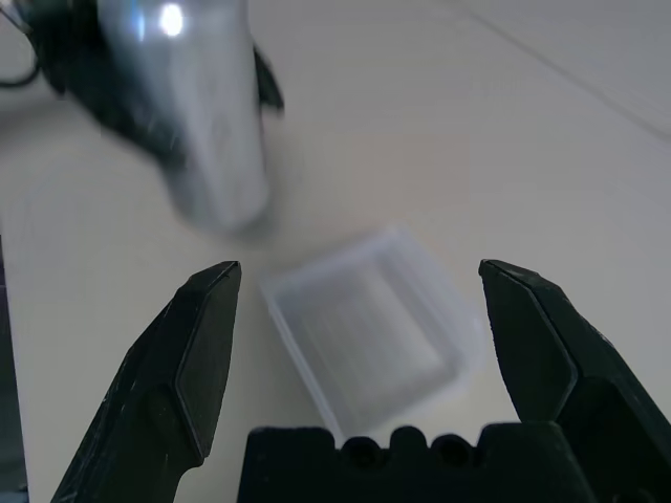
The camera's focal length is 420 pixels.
In reality, the box @ (x=368, y=335) is 4.8 in wide.
The bottle @ (x=204, y=116) has a depth from the camera of 7.3 in.
A string stretched from the box @ (x=368, y=335) to the bottle @ (x=204, y=116) would measure 6.5 in.
